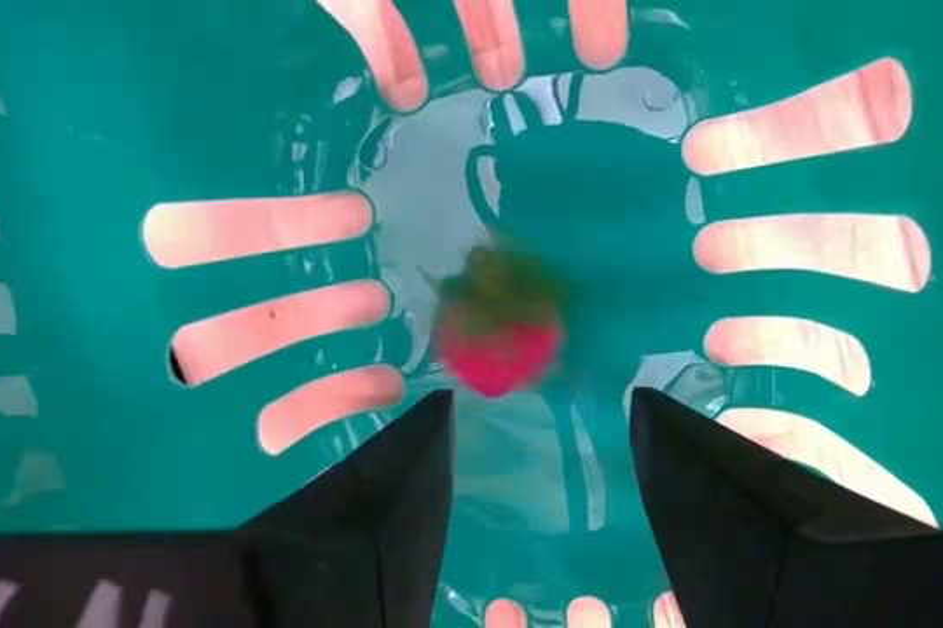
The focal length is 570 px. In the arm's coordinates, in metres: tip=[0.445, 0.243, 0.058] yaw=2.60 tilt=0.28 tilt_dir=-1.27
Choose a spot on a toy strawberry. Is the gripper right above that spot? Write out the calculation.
Toy strawberry: at (498, 323)
Spot straight below the gripper: (574, 346)
Error right in the picture ≈ -0.022 m
Error up in the picture ≈ 0.005 m
Picture right, in the arm's axes = (cos(yaw), sin(yaw)) = (cos(2.60), sin(2.60)) = (-0.857, 0.516)
Picture up, in the arm's axes = (-sin(yaw), cos(yaw)) = (-0.516, -0.857)
Move = error right × picture right + error up × picture up = -0.022 × (-0.857, 0.516) + 0.005 × (-0.516, -0.857) = (0.016, -0.016) m
Goal = tip + move = (0.445, 0.243) + (0.016, -0.016) = (0.461, 0.227) m
Distance to move = √(0.016² + (-0.016)²) = 0.023 m
Lined up (within 0.02 m)? 0.023 ≥ 0.02, so no
